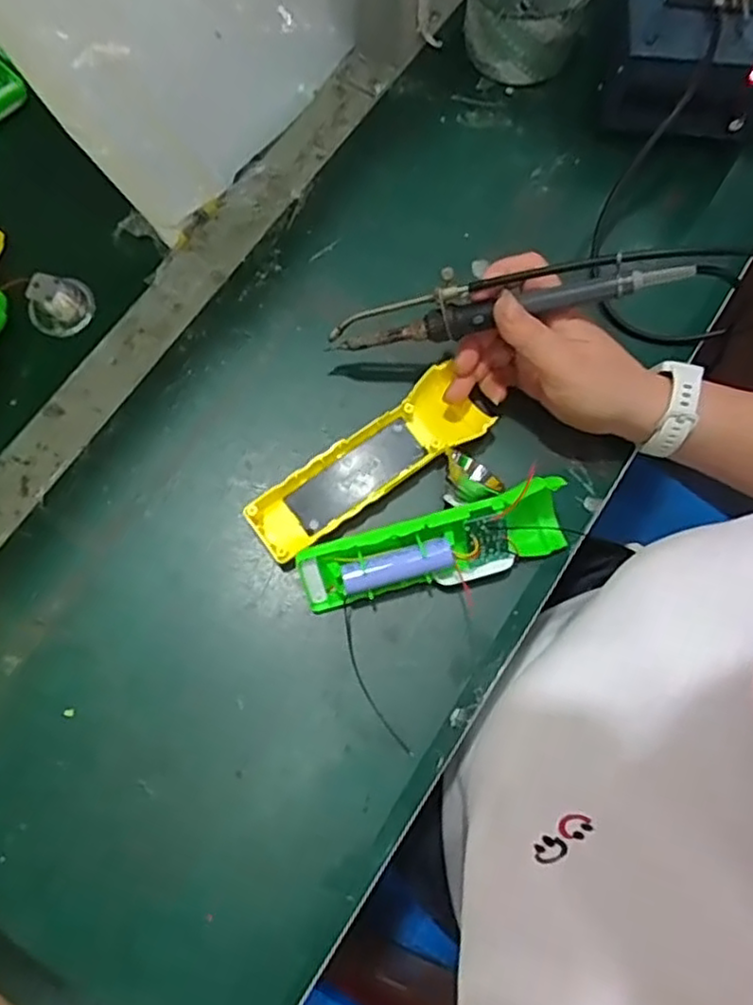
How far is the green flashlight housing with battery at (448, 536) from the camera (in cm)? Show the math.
Edge pixels: (303, 590), (556, 513)
Physical size across the line of sight ≈ 15.9 cm
Apparent size = √((556 - 303)² + (590 - 513)²) = 264 px
Focal length ≈ 680 px
Distance from the camera = focal length × physical size / apparent size = 680 × 15.9 / 264 = 41.0 cm
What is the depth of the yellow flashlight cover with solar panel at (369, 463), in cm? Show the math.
Edge pixels: (270, 556), (478, 400)
Physical size across the line of sight ≈ 16.4 cm
Apparent size = √((478 - 270)² + (556 - 400)²) = 260 px
Distance from the camera = focal length × physical size / apparent size = 680 × 16.4 / 260 = 42.9 cm
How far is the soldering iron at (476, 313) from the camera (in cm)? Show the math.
Edge pixels: (336, 345), (669, 255)
Physical size across the line of sight ≈ 19.9 cm
Apparent size = √((669 - 336)² + (345 - 255)²) = 345 px
Distance from the camera = focal length × physical size / apparent size = 680 × 19.9 / 345 = 39.2 cm
